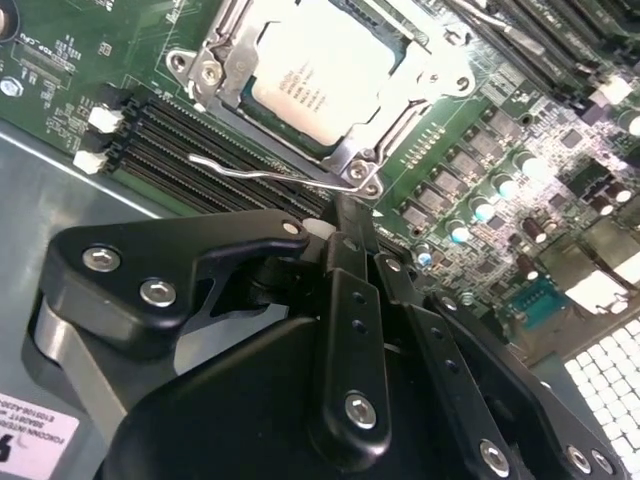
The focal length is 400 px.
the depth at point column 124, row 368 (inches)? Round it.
Maybe 3 in.
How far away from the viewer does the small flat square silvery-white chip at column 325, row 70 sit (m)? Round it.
The depth is 0.15 m.
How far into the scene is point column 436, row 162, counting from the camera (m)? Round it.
I'd say 0.17 m.
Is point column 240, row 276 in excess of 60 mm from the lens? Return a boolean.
True
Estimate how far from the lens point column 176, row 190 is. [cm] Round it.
Roughly 18 cm.
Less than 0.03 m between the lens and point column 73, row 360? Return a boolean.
False
